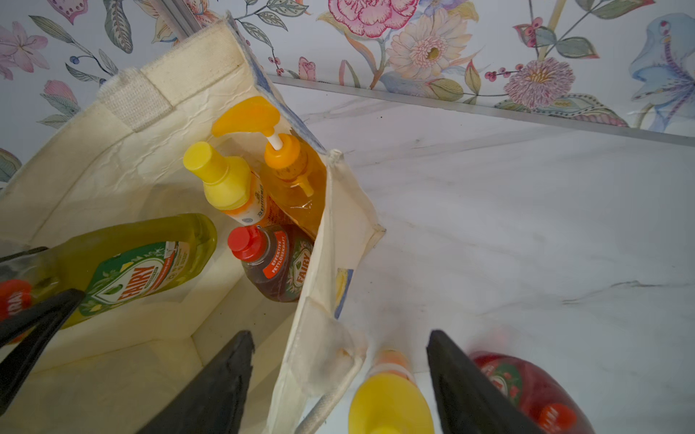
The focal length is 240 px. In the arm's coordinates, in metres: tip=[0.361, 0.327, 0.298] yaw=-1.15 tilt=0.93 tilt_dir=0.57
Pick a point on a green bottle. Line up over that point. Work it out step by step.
Green bottle: pixel (139, 263)
Spot straight below the gripper: (380, 337)
Gap right in the picture ≈ -0.177 m
Gap up in the picture ≈ 0.051 m
Picture right, in the arm's axes = (cos(yaw), sin(yaw)) = (cos(-1.15), sin(-1.15)) = (0.408, -0.913)
Picture up, in the arm's axes = (-sin(yaw), cos(yaw)) = (0.913, 0.408)
Move = gap right × picture right + gap up × picture up = -0.177 × (0.408, -0.913) + 0.051 × (0.913, 0.408) = (-0.026, 0.182) m
Goal = tip + move = (0.361, 0.327) + (-0.026, 0.182) = (0.335, 0.509) m
Length of the move = √((-0.026)² + 0.182²) = 0.184 m
Already lined up (within 0.02 m)? 0.184 ≥ 0.02, so no
